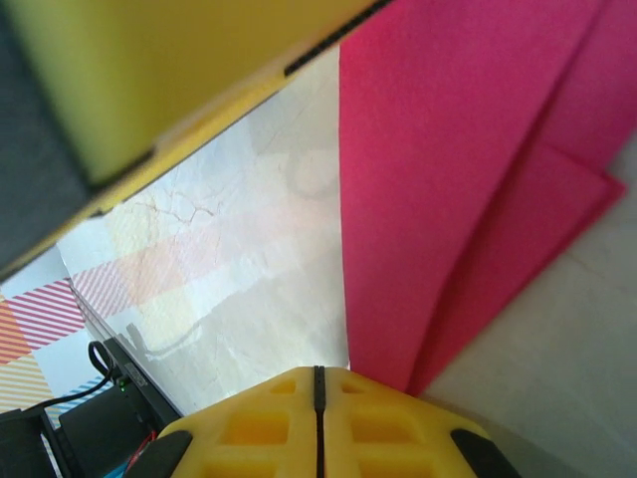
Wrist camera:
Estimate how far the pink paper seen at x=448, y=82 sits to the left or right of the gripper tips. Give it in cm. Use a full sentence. I need to move sideways to line up with the pink paper seen at x=448, y=82, and the move is 1.6 centimetres right.
